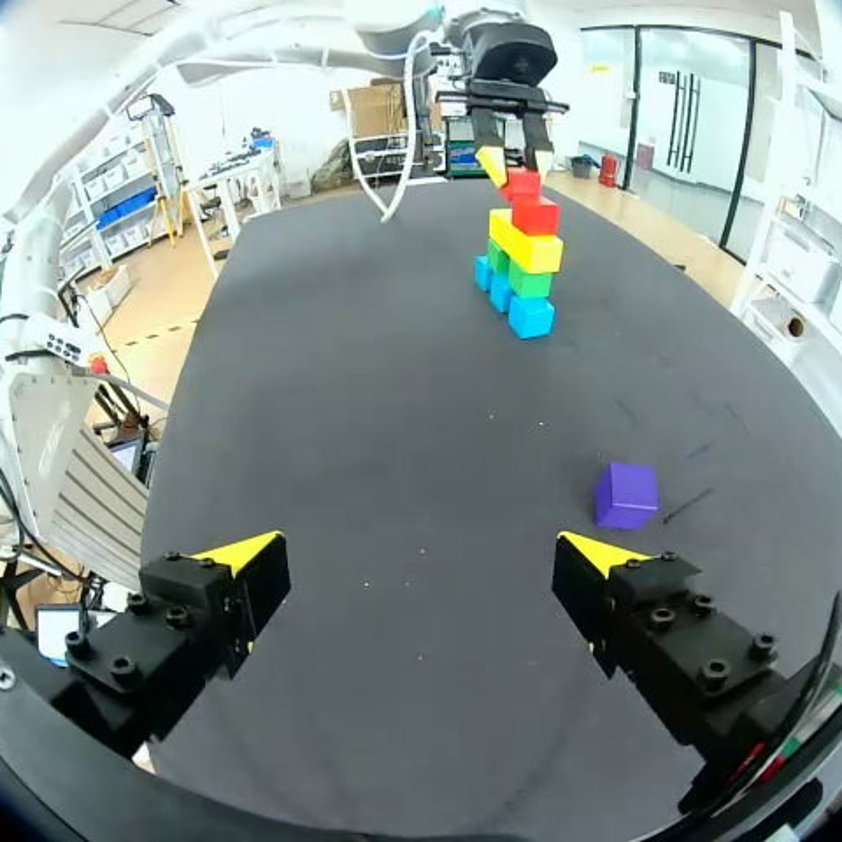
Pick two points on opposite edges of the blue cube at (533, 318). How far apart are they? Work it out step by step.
Physical size ≈ 4.0 cm
Endpoints: (508, 317), (552, 320)
Size in pixels = sqrt((552 - 508)^2 + (320 - 317)^2) = 44 px
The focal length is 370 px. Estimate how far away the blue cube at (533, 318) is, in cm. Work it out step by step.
Distance from the camera = focal length * physical size / size in pixels = 370 * 4.0 / 44 = 33.6 cm
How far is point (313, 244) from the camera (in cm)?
50.7
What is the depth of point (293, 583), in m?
0.187
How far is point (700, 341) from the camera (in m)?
0.326
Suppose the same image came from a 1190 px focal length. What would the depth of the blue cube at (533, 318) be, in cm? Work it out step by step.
Distance from the camera = focal length * physical size / size in pixels = 1190 * 4.0 / 44 = 108.2 cm
